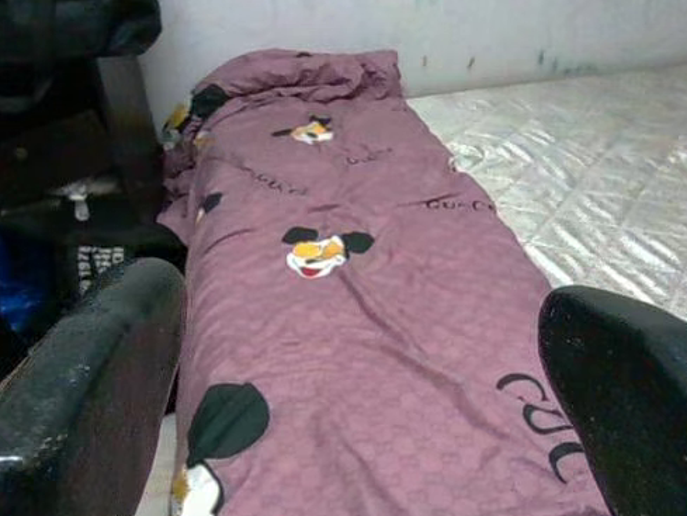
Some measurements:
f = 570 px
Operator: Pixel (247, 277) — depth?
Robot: 76.5 cm
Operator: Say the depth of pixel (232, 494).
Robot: 48.0 cm
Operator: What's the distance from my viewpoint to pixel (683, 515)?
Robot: 6.7 cm
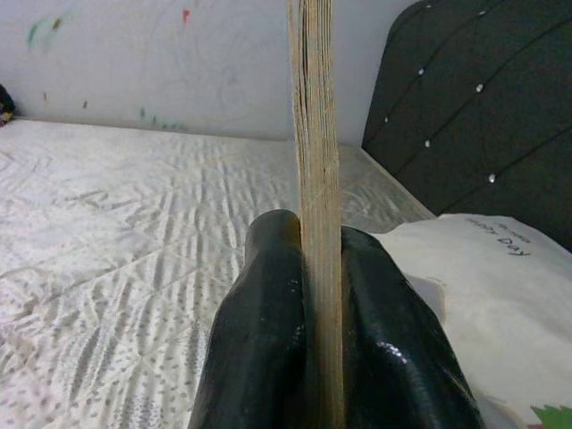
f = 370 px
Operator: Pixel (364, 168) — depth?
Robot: 128.7 cm
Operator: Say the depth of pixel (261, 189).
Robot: 103.2 cm
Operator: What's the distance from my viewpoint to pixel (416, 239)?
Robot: 69.3 cm
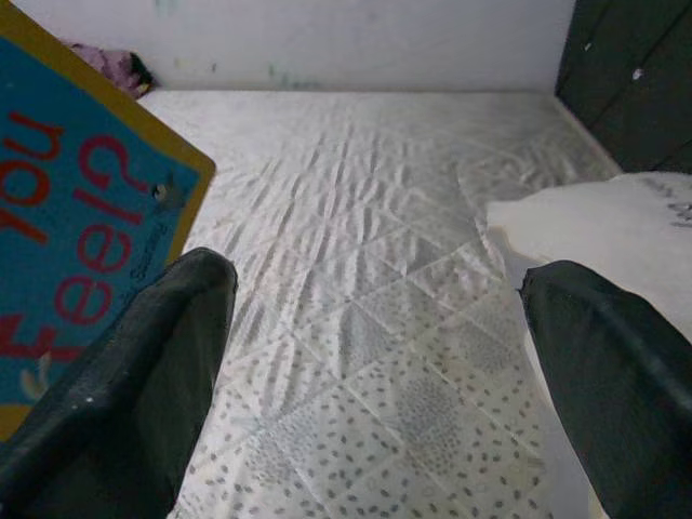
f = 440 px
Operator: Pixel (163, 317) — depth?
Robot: 6.9 cm
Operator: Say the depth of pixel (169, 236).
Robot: 25.3 cm
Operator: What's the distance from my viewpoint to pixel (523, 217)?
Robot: 61.1 cm
